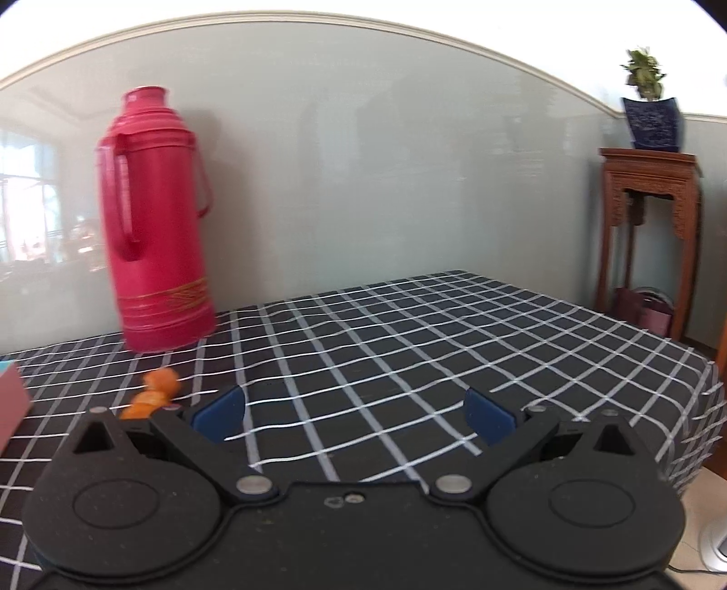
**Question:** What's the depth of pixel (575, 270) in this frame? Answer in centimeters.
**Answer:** Pixel (575, 270) sits about 88.0 cm away.

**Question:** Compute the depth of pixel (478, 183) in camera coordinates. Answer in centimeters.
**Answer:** Its depth is about 66.8 cm.

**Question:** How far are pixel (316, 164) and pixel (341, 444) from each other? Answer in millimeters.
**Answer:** Just about 469 mm.

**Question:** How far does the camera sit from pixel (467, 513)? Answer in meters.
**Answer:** 0.048 m.

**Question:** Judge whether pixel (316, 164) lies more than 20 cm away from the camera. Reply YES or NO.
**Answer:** YES

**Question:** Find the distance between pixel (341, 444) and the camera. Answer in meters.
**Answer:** The depth is 0.221 m.

